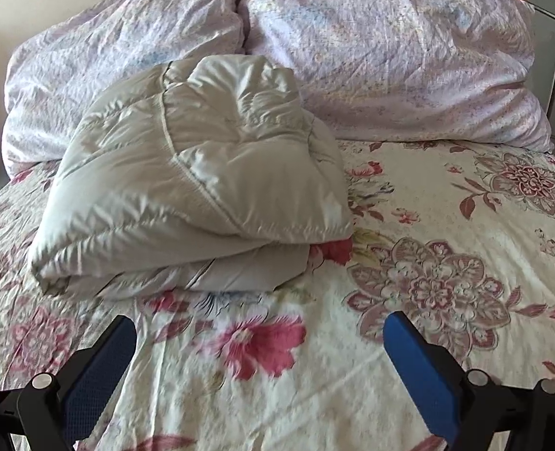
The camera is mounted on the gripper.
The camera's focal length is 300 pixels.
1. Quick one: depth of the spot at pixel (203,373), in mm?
155 mm.
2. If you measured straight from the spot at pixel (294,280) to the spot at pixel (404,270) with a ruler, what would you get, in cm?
8.0 cm.
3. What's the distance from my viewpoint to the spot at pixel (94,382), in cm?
6.7 cm.
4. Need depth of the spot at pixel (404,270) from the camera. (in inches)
7.9 in.
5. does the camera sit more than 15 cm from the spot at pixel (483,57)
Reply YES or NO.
YES.
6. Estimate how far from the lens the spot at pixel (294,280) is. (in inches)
8.2 in.
